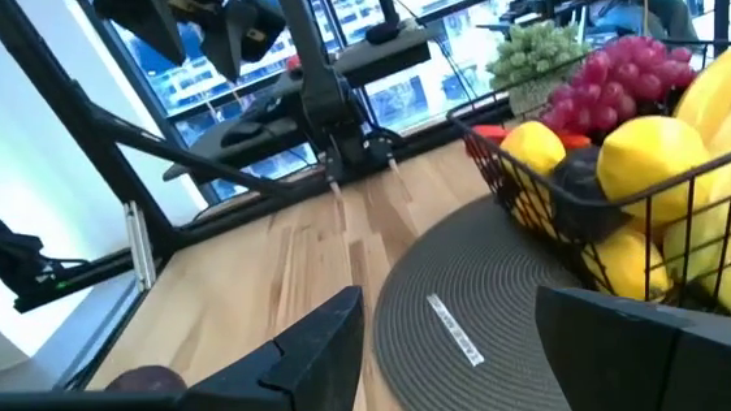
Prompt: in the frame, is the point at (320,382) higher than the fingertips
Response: no

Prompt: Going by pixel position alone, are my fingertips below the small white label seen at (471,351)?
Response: no

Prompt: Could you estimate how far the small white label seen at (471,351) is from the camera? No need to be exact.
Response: 32 cm

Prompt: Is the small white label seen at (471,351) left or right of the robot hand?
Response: right

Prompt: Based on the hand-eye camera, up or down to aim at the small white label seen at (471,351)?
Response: down

